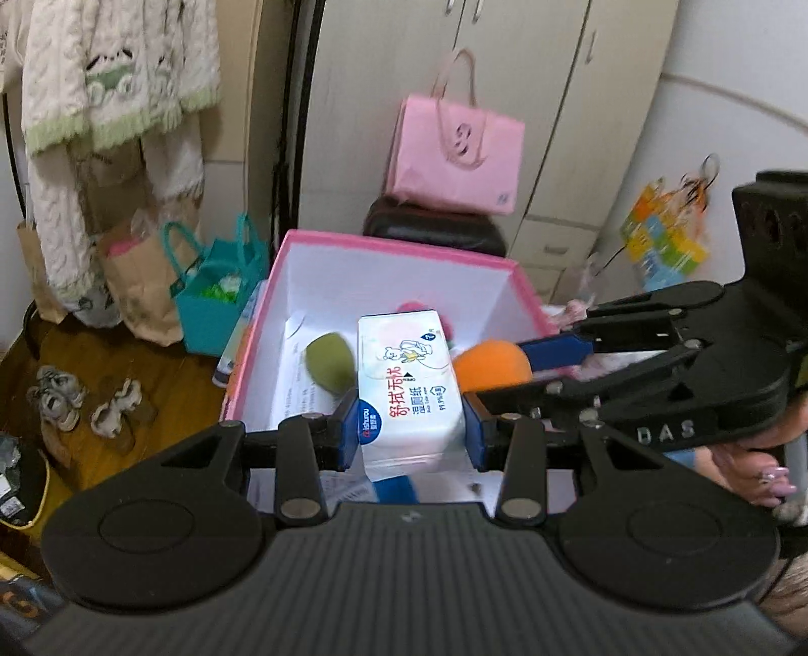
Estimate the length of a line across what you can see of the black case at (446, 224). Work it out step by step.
Real span ≈ 35.0 cm
Opposite edges: (367, 213), (501, 233)
Apparent span = √((501 − 367)² + (233 − 213)²) = 135 px
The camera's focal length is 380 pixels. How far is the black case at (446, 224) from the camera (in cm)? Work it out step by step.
Distance from the camera = focal length × real span / apparent span = 380 × 35.0 / 135 = 98.5 cm
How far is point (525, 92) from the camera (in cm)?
86.8
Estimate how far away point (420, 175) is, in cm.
85.4
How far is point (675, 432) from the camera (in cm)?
9.2
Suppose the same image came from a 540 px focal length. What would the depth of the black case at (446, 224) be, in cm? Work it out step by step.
Distance from the camera = focal length × real span / apparent span = 540 × 35.0 / 135 = 140.0 cm
